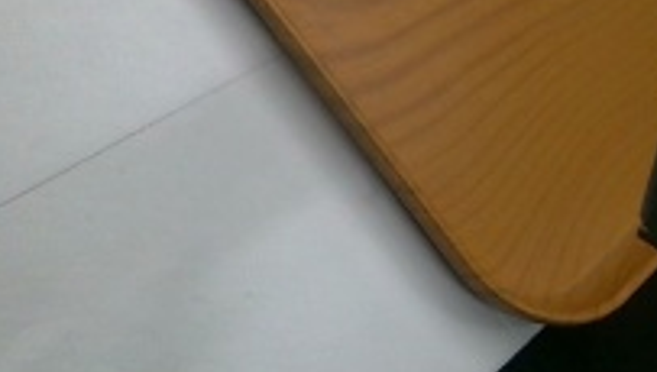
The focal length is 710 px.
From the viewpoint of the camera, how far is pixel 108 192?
17.5 centimetres

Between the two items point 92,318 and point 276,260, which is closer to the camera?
point 92,318

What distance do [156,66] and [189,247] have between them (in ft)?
0.174

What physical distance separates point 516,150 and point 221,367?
4.43 inches

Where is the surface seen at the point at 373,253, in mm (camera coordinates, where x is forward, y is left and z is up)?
(198, -12, -19)

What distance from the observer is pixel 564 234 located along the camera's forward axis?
218 mm

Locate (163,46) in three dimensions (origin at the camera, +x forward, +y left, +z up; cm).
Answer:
(19.6, 4.7, 4.0)

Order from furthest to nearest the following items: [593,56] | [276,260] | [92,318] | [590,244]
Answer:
[593,56] → [590,244] → [276,260] → [92,318]

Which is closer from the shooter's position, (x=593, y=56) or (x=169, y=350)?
(x=169, y=350)

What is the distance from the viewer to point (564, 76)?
9.48 inches

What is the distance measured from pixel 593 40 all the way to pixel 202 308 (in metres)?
0.166

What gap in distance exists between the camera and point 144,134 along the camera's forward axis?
0.605 ft

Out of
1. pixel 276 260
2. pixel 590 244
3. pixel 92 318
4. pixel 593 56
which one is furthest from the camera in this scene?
pixel 593 56

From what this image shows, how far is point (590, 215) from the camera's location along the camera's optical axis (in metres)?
0.225

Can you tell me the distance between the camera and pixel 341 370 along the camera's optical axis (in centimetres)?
18.2

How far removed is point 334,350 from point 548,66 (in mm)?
122

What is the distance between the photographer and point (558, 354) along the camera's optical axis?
21.0 cm

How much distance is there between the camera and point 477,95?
0.225 m

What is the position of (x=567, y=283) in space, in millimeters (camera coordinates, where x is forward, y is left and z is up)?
(212, -68, -28)

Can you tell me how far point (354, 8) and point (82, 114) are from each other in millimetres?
91

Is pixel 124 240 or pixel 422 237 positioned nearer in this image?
pixel 124 240

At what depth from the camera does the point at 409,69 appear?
21.9 cm

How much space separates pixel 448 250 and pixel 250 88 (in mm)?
71
